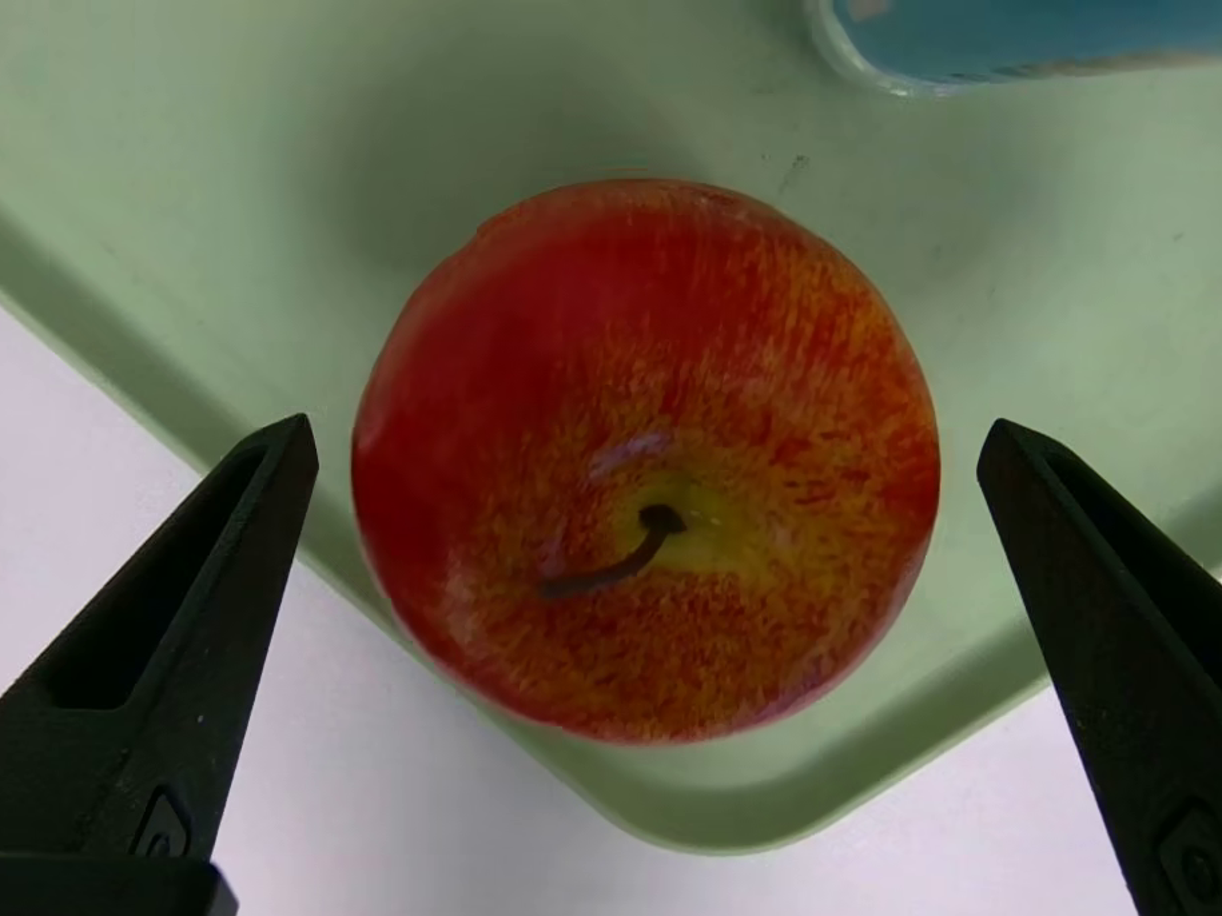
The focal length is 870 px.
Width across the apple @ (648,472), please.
~7.1 centimeters
